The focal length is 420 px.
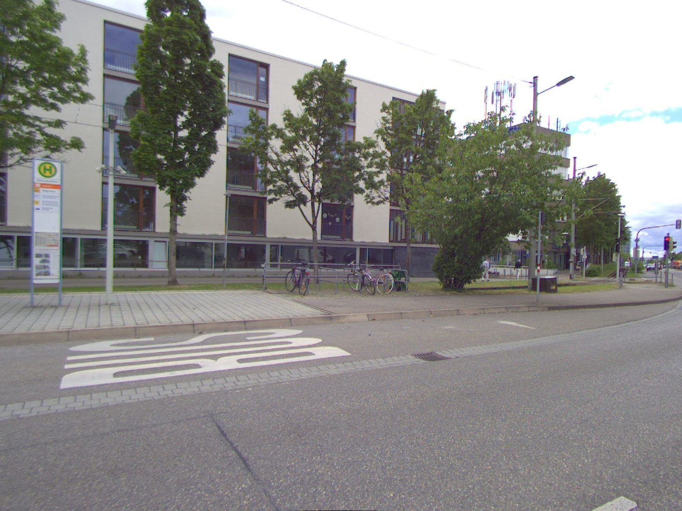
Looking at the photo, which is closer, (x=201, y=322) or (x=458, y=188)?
(x=201, y=322)

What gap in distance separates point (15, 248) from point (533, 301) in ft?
87.6

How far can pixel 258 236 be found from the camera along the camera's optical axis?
24.9m

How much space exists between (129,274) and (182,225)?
13.7 ft

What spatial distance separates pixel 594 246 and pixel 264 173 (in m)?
64.1

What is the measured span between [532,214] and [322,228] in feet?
63.9

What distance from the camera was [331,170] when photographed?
21280 mm

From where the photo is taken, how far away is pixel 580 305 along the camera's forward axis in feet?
46.2

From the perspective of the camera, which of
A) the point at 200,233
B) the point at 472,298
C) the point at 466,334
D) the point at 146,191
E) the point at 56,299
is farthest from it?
the point at 146,191

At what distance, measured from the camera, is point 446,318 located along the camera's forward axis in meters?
10.4

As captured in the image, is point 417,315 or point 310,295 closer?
point 417,315

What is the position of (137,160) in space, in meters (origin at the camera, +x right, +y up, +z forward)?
(-8.18, 3.68, 16.93)

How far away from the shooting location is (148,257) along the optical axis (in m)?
22.1

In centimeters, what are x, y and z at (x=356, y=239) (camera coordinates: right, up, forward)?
(103, 103, 2849)

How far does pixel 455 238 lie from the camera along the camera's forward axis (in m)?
15.9

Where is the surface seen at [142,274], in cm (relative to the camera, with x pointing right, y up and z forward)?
(-999, -94, 2109)

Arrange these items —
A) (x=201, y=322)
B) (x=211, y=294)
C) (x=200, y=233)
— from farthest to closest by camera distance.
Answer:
(x=200, y=233), (x=211, y=294), (x=201, y=322)

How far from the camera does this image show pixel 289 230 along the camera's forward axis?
89.9 feet

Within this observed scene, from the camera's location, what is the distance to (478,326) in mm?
9329

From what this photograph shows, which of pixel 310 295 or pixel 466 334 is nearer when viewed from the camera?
pixel 466 334

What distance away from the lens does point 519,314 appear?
11370 millimetres

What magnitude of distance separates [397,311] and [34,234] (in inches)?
327

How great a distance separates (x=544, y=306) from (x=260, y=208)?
19791mm
